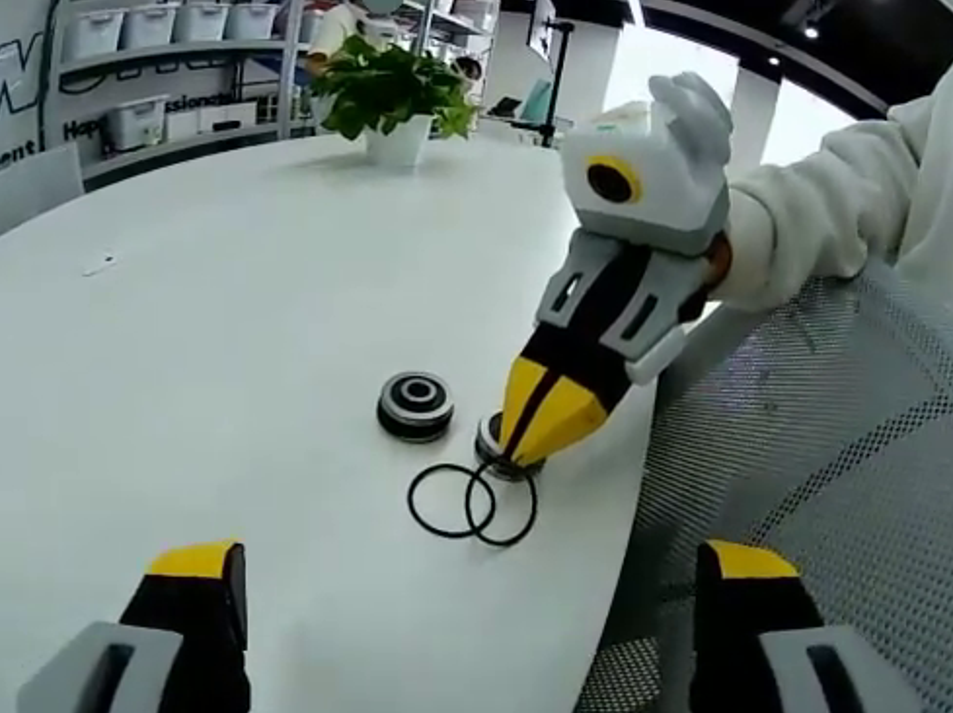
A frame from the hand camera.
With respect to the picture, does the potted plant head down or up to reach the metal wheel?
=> down
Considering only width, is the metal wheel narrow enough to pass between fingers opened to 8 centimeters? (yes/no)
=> Yes.
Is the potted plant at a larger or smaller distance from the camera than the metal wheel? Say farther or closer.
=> farther
